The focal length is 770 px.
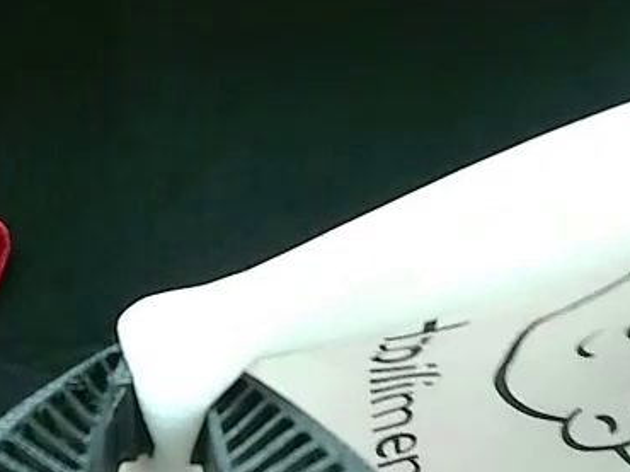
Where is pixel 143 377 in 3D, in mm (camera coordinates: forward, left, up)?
(115, 26, -21)

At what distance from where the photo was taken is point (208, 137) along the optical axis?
32.7 centimetres

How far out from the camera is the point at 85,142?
13.12 inches

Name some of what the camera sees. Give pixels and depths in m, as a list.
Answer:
- black table (208,21): 0.344 m

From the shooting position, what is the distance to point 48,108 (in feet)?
1.117

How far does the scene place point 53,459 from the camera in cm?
9.5

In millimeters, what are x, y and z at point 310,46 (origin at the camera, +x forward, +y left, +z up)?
(336, 2, 81)

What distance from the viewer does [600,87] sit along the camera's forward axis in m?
0.320

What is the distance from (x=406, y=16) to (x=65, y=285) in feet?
0.602

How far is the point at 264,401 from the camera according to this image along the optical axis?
0.111m

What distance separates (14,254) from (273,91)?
13.2 cm

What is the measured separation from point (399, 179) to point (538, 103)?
6.2 centimetres

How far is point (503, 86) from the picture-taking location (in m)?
0.323

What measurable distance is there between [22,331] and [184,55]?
139 millimetres

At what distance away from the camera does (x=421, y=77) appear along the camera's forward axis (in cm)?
32.7
